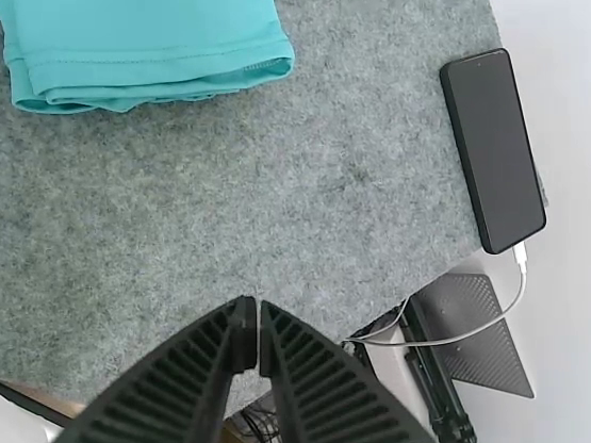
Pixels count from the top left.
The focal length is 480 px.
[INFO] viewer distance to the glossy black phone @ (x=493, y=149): 0.41 meters
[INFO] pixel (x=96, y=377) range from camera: 0.26 meters
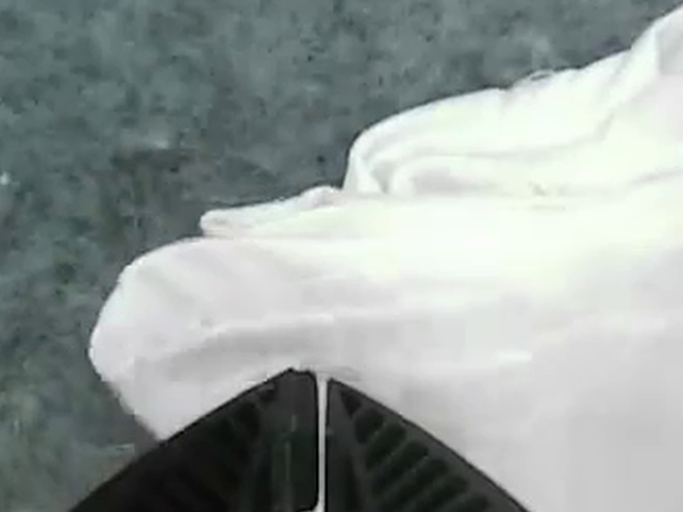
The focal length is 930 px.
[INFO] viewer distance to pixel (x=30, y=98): 0.15 meters
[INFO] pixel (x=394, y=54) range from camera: 0.14 meters
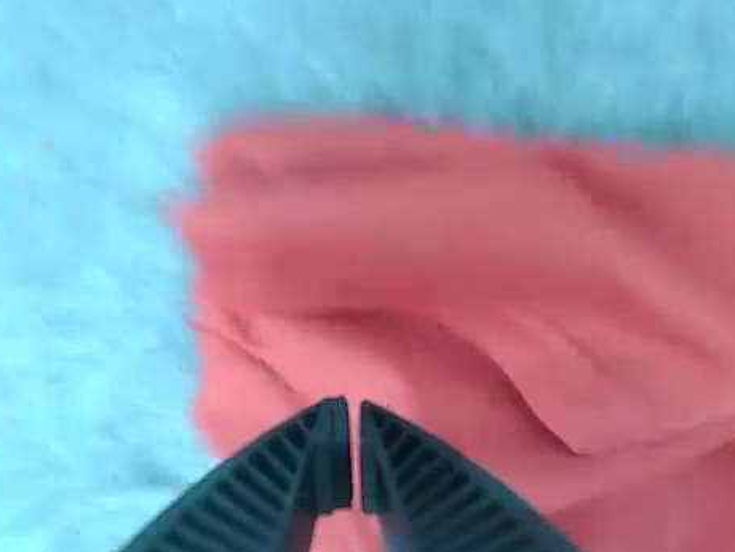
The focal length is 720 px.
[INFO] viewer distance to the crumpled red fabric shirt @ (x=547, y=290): 0.15 meters
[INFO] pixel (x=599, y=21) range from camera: 0.16 meters
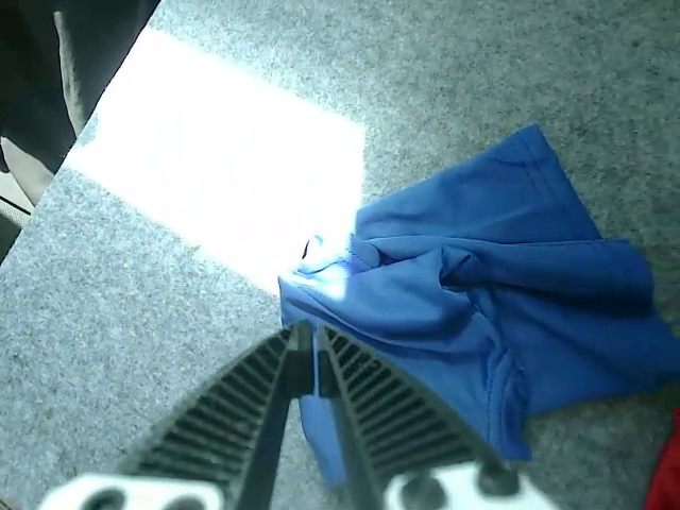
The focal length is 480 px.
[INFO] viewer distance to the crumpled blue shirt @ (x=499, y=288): 0.28 meters
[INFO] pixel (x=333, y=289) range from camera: 0.28 meters
